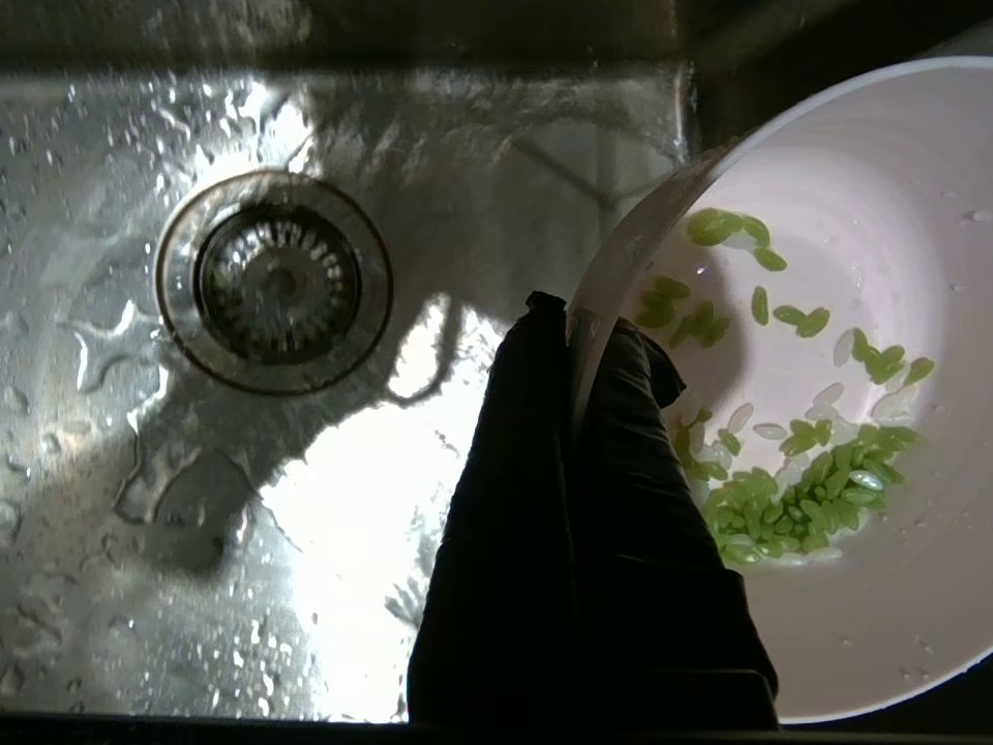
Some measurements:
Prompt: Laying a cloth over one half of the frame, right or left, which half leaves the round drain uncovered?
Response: Right.

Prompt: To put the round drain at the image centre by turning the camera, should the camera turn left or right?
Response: Left.

